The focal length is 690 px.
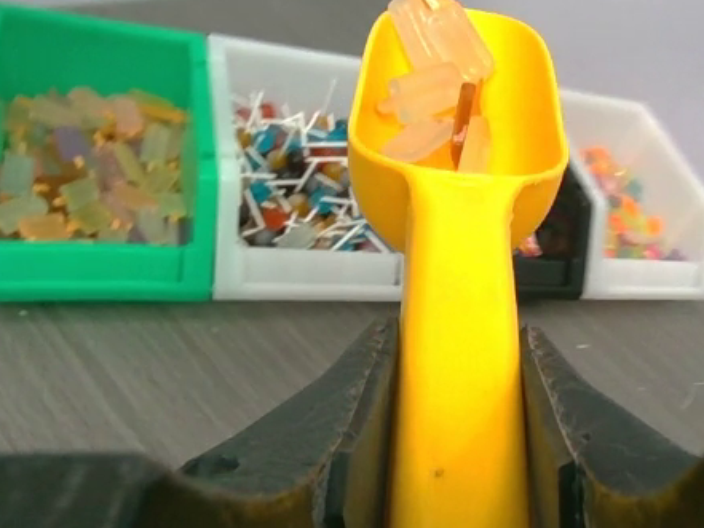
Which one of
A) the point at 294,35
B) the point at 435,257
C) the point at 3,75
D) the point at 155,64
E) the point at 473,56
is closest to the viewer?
the point at 435,257

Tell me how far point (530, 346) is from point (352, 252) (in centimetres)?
29.1

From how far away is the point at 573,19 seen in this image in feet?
2.091

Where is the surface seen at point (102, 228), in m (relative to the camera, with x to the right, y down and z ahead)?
(-0.138, -0.020, 0.420)

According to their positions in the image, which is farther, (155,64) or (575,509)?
(155,64)

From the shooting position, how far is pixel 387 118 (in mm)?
198

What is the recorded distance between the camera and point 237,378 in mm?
390

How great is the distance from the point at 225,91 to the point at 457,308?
33.5 cm

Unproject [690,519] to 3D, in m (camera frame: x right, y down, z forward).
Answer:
(0.020, 0.016, 0.039)

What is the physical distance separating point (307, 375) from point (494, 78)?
0.232 metres

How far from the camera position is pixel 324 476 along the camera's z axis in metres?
0.074

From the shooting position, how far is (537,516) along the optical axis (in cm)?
9.7

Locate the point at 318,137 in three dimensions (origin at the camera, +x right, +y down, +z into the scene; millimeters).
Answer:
(-21, -87, 486)

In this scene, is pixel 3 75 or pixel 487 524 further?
pixel 3 75

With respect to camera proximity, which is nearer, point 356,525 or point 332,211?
point 356,525

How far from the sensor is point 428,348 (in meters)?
0.124

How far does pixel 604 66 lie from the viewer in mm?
629

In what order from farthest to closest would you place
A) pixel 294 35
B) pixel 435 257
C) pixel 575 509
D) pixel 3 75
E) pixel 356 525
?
pixel 294 35 > pixel 3 75 > pixel 435 257 > pixel 356 525 > pixel 575 509

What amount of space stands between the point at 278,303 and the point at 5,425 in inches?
5.90

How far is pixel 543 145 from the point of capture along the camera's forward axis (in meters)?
0.188

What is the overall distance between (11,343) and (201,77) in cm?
18.2

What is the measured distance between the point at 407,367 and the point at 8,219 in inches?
12.68

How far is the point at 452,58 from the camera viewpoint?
215 millimetres
